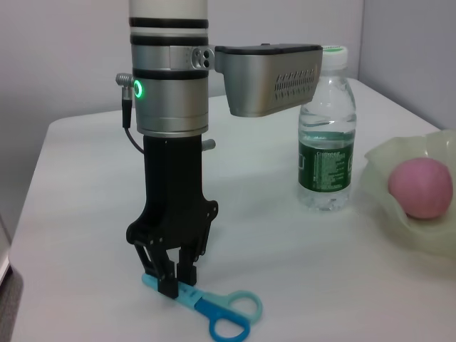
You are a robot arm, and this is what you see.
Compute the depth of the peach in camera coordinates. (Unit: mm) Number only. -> 447
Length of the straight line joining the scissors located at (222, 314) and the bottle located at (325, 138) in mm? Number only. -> 206
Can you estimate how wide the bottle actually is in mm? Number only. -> 59
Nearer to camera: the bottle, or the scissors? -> scissors
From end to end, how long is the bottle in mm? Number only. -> 180
